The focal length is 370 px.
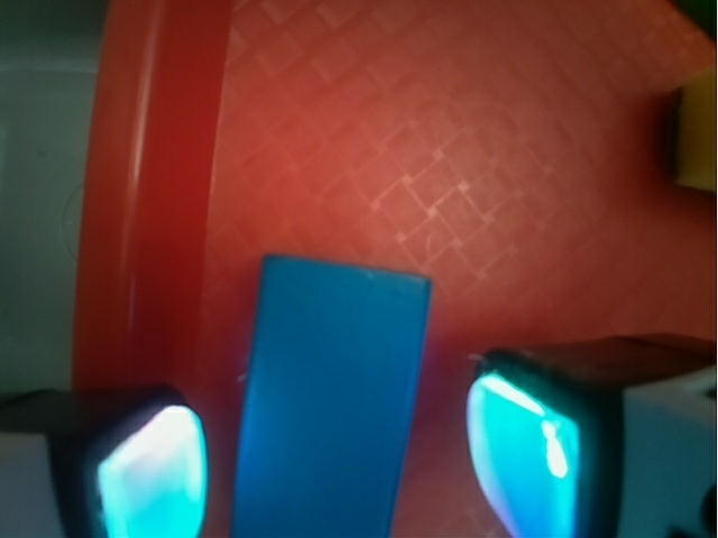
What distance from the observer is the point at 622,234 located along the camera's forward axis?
0.105 meters

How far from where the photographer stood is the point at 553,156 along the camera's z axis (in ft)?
0.339

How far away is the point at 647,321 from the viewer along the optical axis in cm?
10.7

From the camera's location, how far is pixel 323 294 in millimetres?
75

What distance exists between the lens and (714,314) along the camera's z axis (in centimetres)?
10.9

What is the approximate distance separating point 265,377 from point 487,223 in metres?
0.072

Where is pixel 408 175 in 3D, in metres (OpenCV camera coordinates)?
(0.019, -0.027, 0.102)

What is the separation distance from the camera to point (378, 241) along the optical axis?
102 mm

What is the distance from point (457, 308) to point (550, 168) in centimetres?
4.9

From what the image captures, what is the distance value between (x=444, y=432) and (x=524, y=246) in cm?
5.8

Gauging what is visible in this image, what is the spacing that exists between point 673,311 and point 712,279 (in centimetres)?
1.9

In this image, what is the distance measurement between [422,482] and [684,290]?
0.102 m

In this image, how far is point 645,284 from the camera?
107mm

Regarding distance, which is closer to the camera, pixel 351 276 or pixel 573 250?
pixel 351 276

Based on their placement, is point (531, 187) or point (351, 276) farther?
point (531, 187)

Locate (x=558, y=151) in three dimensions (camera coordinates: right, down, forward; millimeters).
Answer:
(63, -35, 103)

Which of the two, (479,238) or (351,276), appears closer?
(351,276)

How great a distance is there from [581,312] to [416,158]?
0.066 m

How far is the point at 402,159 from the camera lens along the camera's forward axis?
0.333 ft

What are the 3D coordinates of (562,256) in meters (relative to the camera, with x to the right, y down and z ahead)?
(0.064, -0.005, 0.105)

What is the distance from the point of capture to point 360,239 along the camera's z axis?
10.2 centimetres
